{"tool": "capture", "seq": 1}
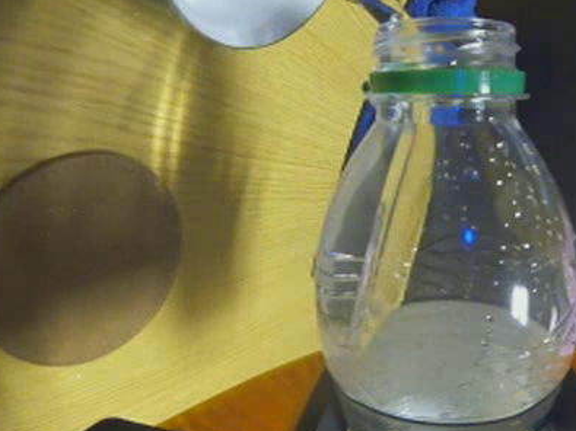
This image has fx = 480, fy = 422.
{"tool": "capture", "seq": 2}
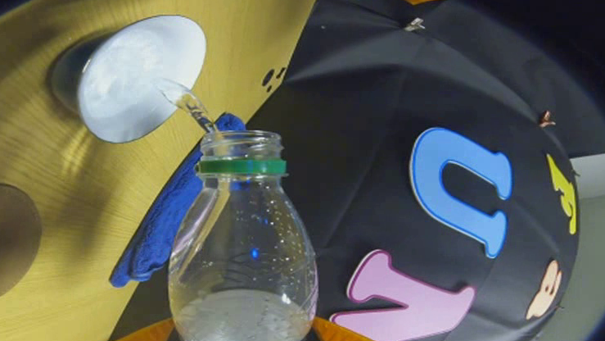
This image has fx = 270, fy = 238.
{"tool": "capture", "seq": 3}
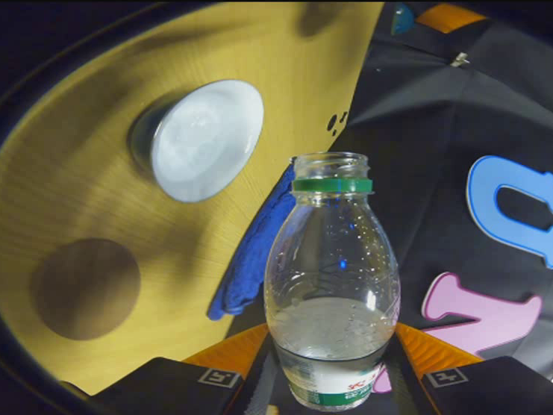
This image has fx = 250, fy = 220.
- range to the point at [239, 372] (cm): 8.0
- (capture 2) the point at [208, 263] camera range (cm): 8.6
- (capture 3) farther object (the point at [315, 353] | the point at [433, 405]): point at [315, 353]
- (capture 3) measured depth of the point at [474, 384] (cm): 4.0
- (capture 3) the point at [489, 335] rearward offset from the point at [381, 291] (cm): 21.2
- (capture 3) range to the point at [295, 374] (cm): 10.0
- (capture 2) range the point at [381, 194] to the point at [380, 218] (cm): 7.2
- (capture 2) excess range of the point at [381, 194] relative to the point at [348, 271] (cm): 10.3
